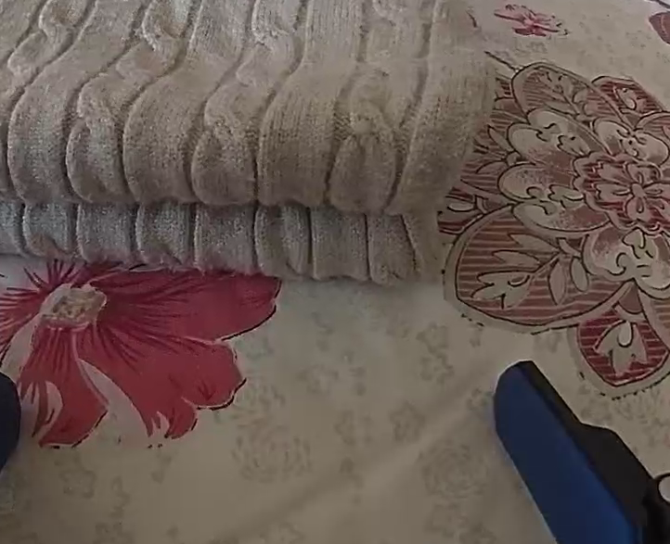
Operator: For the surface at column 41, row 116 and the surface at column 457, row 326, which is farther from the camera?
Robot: Comparing the surface at column 41, row 116 with the surface at column 457, row 326, the object at greater depth is the surface at column 457, row 326.
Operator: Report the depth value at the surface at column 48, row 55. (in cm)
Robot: Along the camera's viewing axis, the surface at column 48, row 55 is 11.4 cm out.
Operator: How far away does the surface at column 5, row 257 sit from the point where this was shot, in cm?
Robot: The range from the camera to the surface at column 5, row 257 is 12.7 cm.
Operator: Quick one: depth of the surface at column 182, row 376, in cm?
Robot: The distance from the camera to the surface at column 182, row 376 is 11.4 cm.
